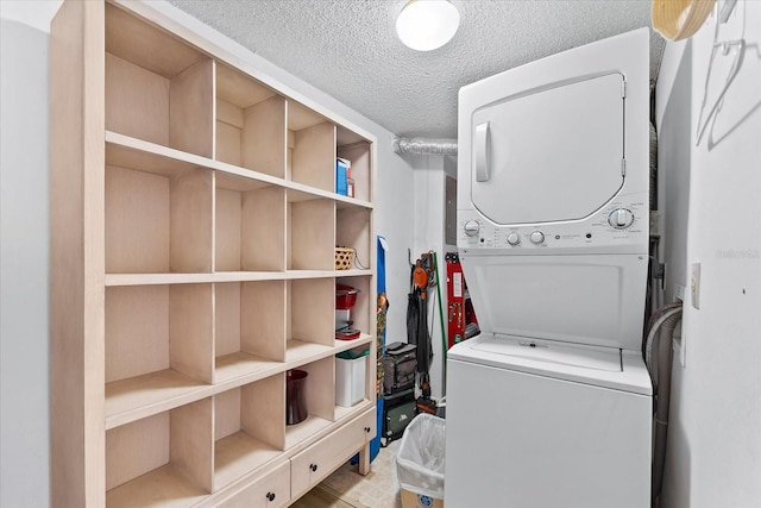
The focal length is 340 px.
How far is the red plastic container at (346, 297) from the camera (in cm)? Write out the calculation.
Edge pixels: (347, 285), (347, 309)
Physical size ≈ 14.9 cm
Size in the image = 309 - 285 = 24 px
Distance = focal length × physical size / size in the image = 340 × 14.9 / 24 = 211.1 cm
